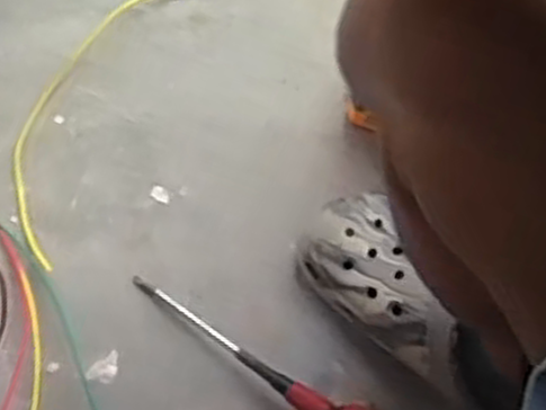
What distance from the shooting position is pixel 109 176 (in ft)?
2.495

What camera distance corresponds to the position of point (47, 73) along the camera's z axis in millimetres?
791

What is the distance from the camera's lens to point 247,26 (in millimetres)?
796

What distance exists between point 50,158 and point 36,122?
0.113ft

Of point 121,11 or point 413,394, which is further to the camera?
point 121,11

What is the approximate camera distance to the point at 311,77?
791 mm

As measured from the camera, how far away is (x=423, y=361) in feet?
2.268

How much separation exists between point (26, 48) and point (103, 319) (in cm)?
25.5

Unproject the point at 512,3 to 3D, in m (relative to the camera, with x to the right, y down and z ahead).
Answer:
(0.092, -0.077, 0.345)

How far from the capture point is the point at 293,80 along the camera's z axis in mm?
791

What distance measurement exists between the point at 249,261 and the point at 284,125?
12.5 cm

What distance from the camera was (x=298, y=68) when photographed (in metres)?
0.793

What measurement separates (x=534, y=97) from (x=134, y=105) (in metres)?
0.482

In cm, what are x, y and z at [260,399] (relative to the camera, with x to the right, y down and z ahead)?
(-1.0, 15.3, 71.9)

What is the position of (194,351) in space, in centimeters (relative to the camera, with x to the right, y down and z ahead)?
(-6.3, 11.7, 72.5)

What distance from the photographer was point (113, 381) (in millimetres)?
713

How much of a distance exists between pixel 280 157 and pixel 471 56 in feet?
1.417

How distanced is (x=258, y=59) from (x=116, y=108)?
0.132 meters

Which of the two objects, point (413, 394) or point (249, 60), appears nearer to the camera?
point (413, 394)

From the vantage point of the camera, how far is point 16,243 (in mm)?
734
